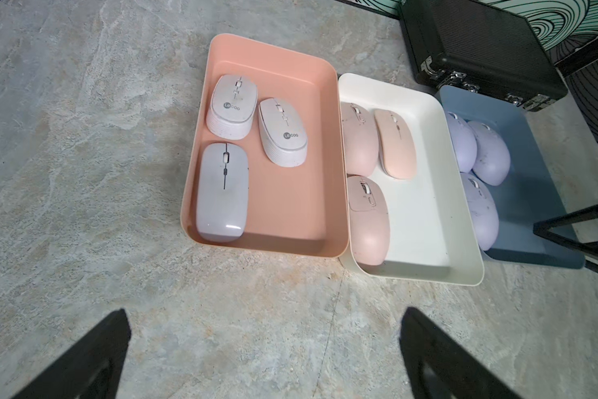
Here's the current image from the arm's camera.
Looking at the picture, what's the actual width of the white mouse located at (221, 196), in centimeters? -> 5.5 centimeters
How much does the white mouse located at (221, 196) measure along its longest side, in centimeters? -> 10.7 centimeters
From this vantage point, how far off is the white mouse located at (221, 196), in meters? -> 0.297 meters
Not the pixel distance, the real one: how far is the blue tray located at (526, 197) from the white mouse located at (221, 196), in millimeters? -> 500 millimeters
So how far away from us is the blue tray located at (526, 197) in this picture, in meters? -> 0.445 meters
